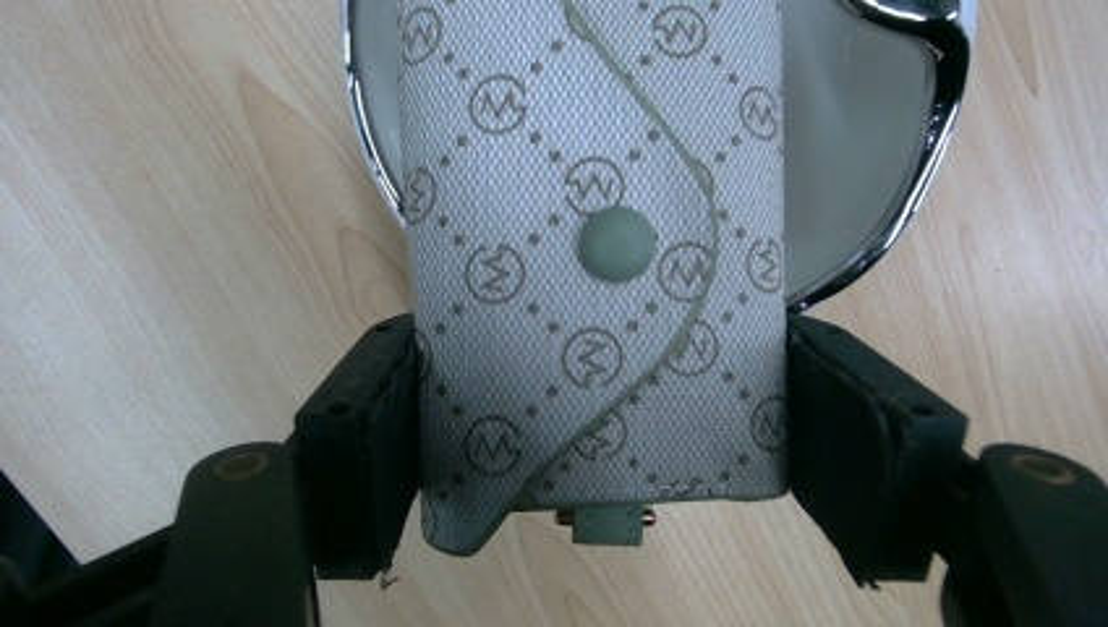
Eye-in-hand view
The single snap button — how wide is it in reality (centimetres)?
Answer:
About 1.1cm
